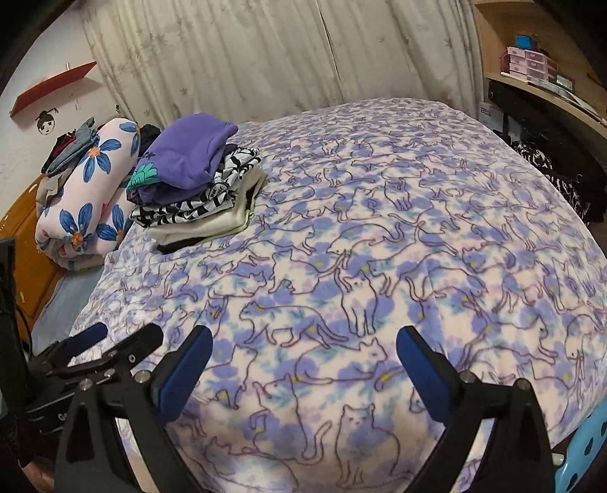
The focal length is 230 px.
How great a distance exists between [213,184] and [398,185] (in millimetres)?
408

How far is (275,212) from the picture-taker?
52.4cm

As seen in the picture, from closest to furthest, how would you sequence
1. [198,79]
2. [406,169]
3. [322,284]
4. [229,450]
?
1. [229,450]
2. [322,284]
3. [406,169]
4. [198,79]

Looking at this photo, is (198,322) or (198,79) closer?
(198,322)

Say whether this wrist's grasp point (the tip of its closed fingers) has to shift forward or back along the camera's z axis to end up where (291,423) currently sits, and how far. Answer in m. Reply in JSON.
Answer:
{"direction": "forward", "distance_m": 0.084}

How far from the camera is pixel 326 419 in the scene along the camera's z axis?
0.21 metres

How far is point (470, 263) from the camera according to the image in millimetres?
307

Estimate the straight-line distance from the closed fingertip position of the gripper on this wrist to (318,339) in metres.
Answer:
0.18

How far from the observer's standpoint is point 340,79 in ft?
3.40

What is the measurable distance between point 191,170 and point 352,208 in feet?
1.13

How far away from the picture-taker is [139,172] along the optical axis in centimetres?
38.8

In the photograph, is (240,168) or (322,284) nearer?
(322,284)

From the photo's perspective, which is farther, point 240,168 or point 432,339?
point 240,168

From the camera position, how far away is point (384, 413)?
198mm

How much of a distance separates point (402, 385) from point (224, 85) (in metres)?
1.61

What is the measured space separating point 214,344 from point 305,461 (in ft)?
0.71

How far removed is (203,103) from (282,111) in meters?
0.53

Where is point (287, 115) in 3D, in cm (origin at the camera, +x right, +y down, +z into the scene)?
(-10.7, -91.0, 124.5)

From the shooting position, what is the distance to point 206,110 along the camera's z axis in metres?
1.17

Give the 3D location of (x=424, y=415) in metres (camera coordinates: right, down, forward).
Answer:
(0.125, 0.161, 0.180)

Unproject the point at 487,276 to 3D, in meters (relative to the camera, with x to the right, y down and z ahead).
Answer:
(0.285, 0.024, 0.280)

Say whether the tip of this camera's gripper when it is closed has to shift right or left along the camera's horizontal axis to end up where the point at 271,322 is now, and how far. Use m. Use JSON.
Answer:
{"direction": "left", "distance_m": 0.051}

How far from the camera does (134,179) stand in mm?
385

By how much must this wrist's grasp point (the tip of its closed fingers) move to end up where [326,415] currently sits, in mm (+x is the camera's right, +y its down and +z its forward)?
(23, 133, 85)

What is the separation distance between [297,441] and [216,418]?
0.352 feet

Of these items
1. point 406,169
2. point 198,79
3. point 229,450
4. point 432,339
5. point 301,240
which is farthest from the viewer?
point 198,79

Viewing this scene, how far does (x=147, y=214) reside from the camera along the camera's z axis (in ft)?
1.50
